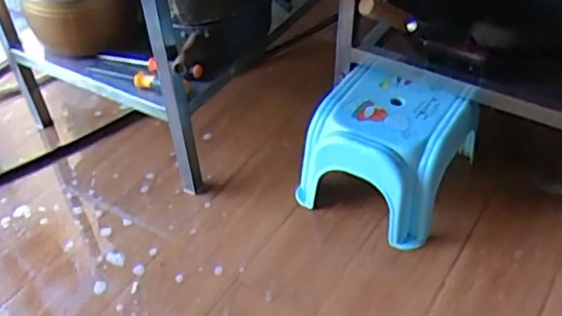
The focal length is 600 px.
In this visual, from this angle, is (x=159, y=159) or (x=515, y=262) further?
(x=159, y=159)

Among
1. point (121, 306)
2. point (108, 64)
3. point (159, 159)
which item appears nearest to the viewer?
point (121, 306)

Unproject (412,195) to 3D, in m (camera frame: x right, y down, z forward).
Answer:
(0.224, 0.064, 1.017)

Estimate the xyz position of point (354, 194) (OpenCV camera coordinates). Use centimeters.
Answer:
(14.0, 6.9, 114.8)

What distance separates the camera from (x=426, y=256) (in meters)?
1.04

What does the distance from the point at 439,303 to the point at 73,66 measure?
30.28 inches

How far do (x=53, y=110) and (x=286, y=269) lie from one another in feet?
2.16

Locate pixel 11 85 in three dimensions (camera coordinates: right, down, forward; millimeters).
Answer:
(-590, -158, 1308)

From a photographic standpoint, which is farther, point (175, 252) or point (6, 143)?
point (6, 143)

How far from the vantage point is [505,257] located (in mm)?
1037

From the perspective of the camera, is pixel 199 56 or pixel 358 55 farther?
pixel 358 55

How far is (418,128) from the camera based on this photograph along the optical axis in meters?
1.03

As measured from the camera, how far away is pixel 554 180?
3.523 feet

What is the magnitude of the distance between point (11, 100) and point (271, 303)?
0.75m

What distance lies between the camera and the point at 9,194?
3.677 ft

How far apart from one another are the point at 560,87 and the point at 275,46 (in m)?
0.64

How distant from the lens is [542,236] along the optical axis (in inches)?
41.88

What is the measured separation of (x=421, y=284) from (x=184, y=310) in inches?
15.64

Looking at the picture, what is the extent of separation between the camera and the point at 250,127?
1388 millimetres

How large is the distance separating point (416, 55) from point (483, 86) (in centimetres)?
13.1

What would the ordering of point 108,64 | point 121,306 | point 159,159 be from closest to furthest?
point 121,306 → point 108,64 → point 159,159

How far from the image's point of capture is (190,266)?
103.2cm

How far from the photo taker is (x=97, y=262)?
1036 millimetres
